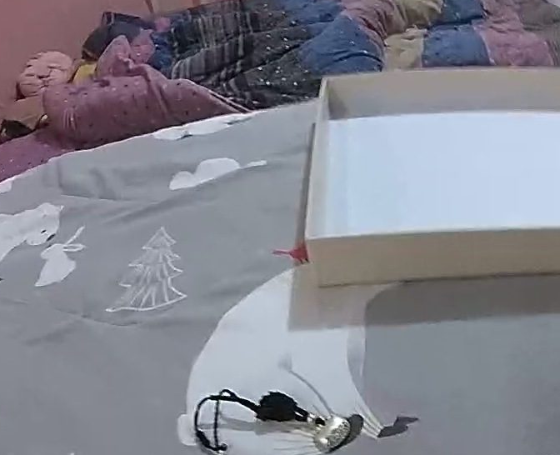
The rumpled quilt at (403, 22) closer than point (201, 356)?
no

Between point (31, 144) and point (177, 56), what's the distance?
1.8 ft

At what distance from the camera does the shallow white box at (553, 247) appear?
0.8 ft

How far is point (292, 94) from me, looking through this camera?
3.7 ft

So how far is point (122, 81) from the rumpled quilt at (403, 22)?
2.5 ft

Estimate how far from the lens point (177, 56) is.
5.3 ft

Which is closer: point (31, 144), point (122, 81)?
point (122, 81)

